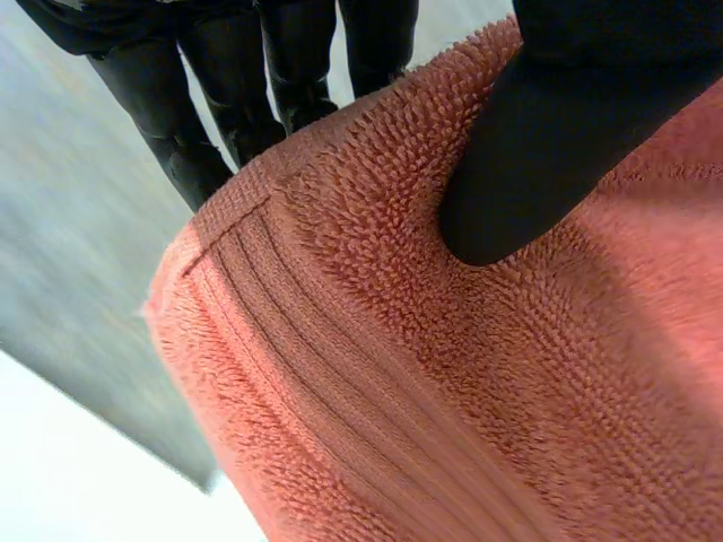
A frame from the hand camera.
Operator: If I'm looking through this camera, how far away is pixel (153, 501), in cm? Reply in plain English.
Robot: Somewhere near 51.8 cm.
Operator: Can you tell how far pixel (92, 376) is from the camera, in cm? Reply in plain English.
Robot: Roughly 52.8 cm from the viewpoint.
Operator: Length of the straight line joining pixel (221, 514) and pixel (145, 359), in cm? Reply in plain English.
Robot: Somewhere around 22.6 cm.
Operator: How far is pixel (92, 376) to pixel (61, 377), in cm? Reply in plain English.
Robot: The distance is about 3.6 cm.
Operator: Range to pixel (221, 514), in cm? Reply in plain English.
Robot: It's about 57.2 cm away.
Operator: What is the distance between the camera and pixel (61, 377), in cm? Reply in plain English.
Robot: 52.7 cm or so.
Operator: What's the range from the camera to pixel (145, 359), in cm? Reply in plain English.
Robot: The depth is 54.3 cm.
